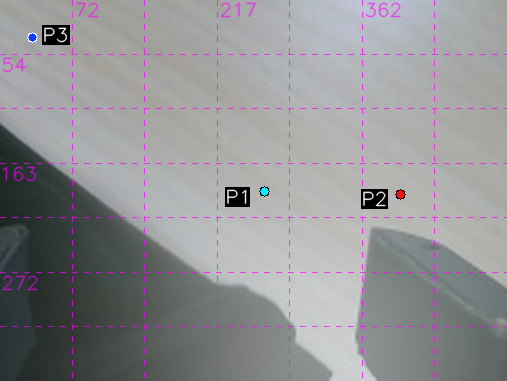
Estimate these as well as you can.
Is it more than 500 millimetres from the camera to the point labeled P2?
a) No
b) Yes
a
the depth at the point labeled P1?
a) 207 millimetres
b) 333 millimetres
a
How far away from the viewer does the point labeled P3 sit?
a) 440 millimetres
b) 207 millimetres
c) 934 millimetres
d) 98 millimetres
b
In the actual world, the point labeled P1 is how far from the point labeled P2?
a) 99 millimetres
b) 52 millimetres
b
